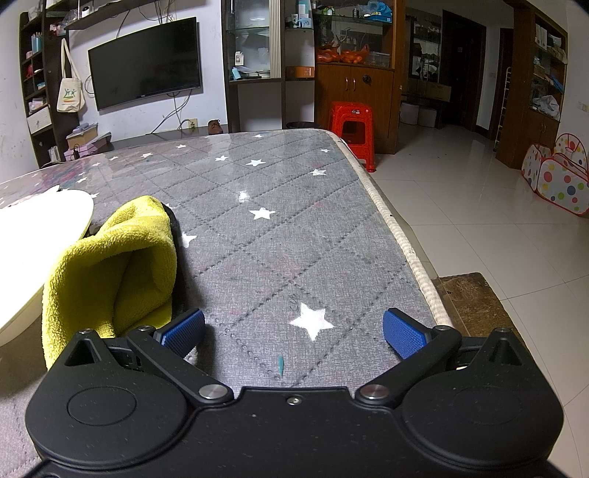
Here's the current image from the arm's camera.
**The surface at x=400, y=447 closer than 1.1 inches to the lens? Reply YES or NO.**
NO

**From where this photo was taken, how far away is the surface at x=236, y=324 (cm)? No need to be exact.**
Maybe 16 centimeters.

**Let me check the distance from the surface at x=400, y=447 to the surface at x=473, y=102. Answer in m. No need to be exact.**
Roughly 5.29 meters in a straight line.

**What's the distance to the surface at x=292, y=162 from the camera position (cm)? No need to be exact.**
The depth is 36 centimeters.

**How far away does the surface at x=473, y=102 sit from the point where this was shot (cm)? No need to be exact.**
About 355 centimeters from the camera.

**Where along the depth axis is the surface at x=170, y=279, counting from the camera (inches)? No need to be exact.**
6 inches.

